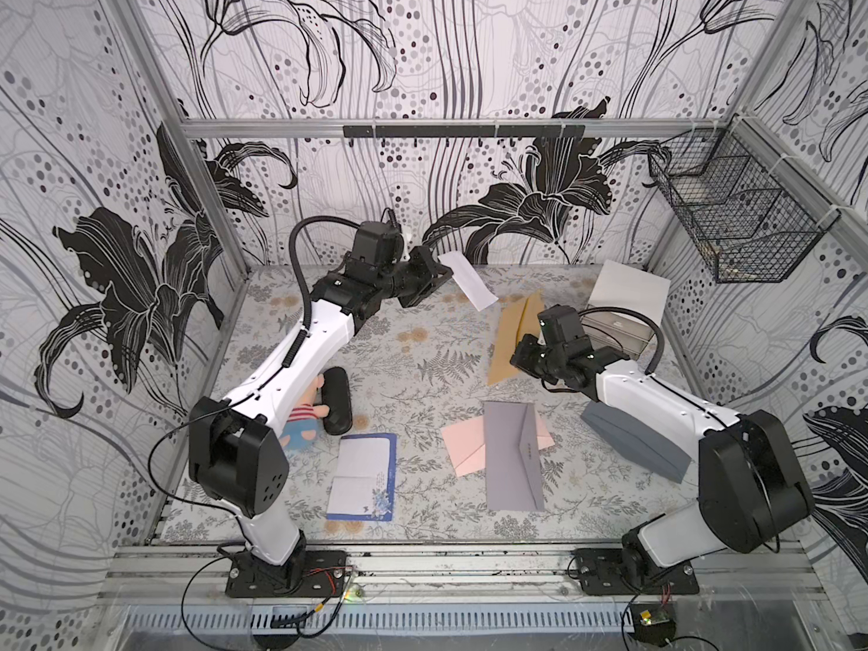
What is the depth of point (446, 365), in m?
1.03
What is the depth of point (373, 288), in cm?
61.6
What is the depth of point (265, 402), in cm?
46.7
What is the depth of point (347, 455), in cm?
89.3
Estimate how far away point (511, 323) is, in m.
0.96
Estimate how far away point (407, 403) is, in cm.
96.5
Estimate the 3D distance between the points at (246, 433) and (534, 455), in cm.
62.9
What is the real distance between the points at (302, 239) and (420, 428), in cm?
61.7
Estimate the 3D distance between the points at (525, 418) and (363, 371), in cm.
38.4
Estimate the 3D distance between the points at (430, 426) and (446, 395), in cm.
8.3
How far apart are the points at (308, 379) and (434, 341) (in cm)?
58.2
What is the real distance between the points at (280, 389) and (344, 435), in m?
0.47
